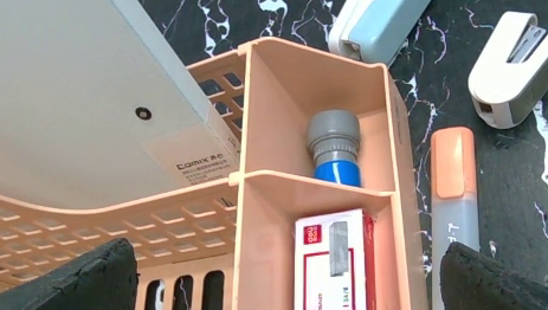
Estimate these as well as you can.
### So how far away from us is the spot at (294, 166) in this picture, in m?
Estimated at 0.290 m.

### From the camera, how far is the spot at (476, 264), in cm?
12.2 cm or so.

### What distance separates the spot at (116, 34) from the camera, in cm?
22.2 cm, roughly.

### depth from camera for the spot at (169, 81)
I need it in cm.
Roughly 23.8 cm from the viewpoint.

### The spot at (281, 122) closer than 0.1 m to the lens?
Nope.

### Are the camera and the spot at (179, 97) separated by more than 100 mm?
Yep.

